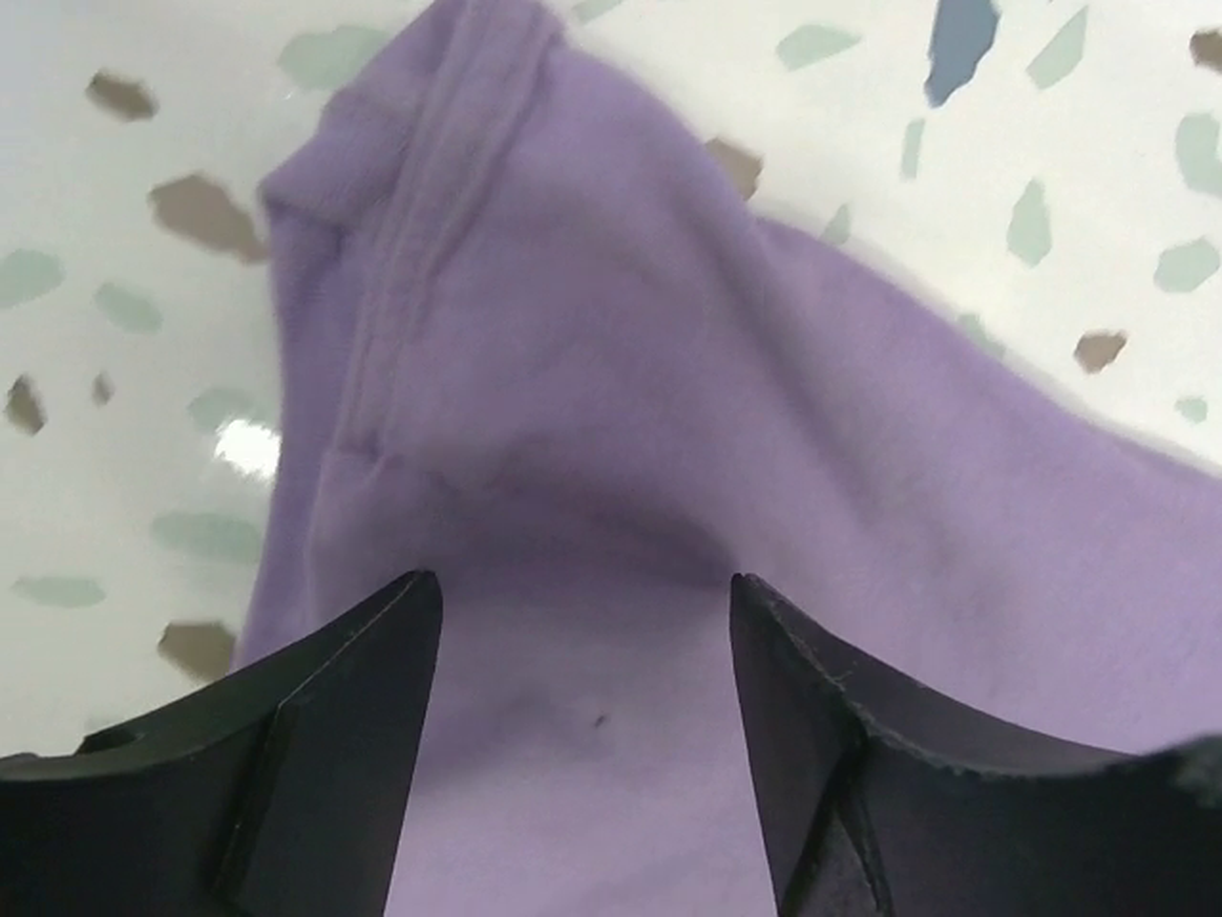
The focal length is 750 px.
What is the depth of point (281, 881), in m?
0.078
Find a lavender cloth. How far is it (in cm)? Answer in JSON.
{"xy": [587, 390], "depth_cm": 14.3}
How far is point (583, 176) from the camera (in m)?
0.132
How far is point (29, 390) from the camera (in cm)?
13.7
